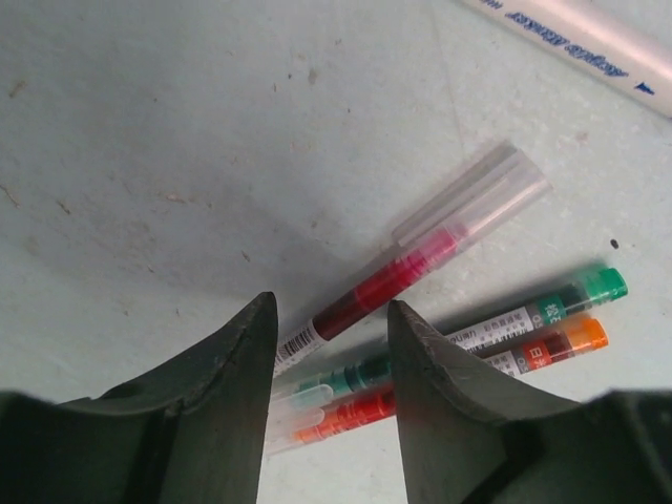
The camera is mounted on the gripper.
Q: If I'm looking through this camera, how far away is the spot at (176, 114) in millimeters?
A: 133 mm
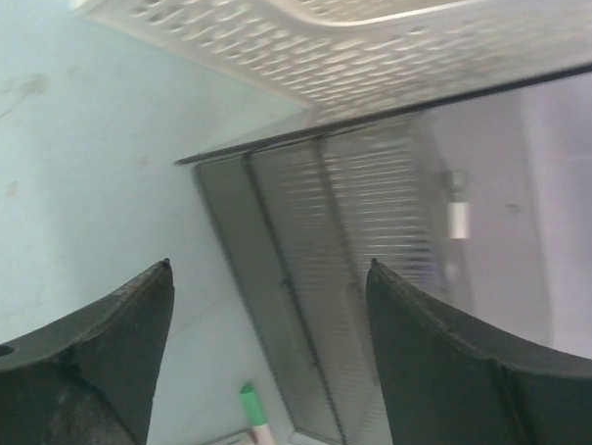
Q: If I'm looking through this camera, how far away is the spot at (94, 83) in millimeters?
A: 237 mm
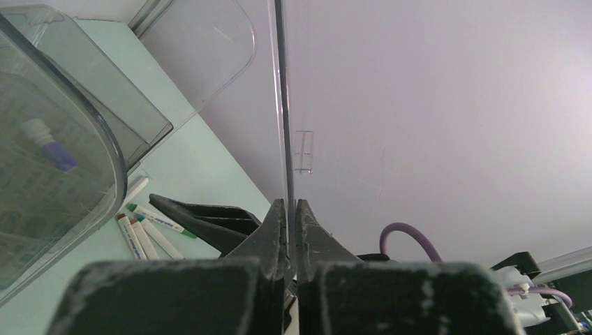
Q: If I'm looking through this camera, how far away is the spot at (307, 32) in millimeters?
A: 639 mm
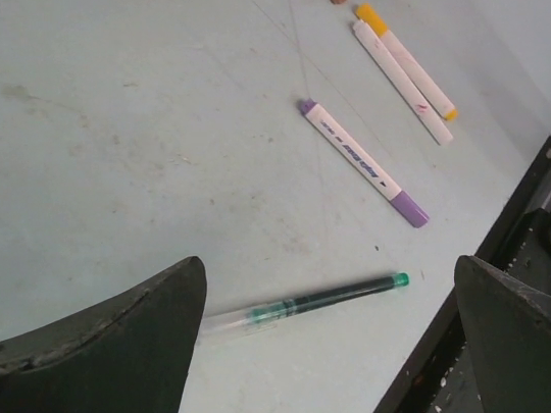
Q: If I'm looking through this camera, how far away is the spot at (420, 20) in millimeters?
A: 397 mm
